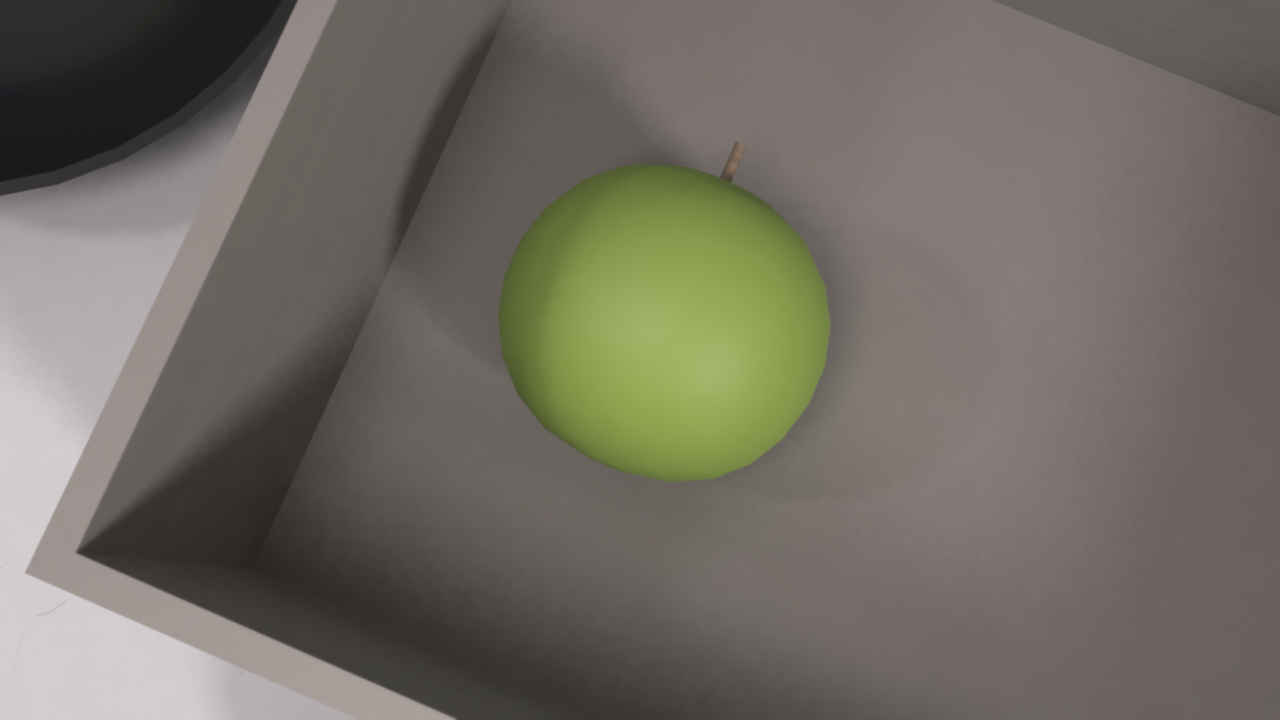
is the camera less than 0.2 m away from the surface at (408, 315)
Yes or no?
no

Estimate the camera's range to the surface at (688, 654). Roughly is fine.
Somewhere near 0.36 m.

Between the surface at (1017, 81) and the surface at (693, 572), what's the distance? Roughly is fine.
I get 0.14 m.

